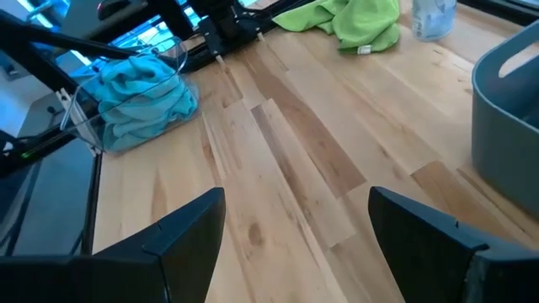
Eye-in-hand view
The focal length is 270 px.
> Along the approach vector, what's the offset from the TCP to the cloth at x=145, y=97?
0.376 m.
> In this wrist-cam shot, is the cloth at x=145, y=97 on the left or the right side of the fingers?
Left.
